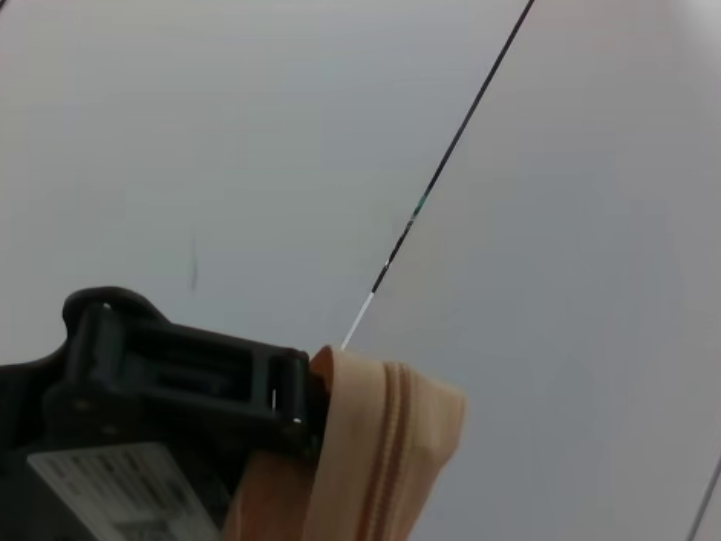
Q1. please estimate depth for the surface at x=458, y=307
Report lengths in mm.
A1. It's about 800 mm away.

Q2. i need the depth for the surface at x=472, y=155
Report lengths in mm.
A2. Maybe 901 mm.

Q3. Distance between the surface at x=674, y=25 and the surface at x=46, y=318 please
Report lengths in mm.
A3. It's about 570 mm.

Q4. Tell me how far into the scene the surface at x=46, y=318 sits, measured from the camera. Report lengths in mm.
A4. Depth: 729 mm.

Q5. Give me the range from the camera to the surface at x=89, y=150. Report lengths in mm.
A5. Approximately 745 mm.

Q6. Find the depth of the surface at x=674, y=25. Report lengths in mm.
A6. 796 mm.

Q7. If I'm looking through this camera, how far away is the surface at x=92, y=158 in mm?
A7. 746 mm, roughly.

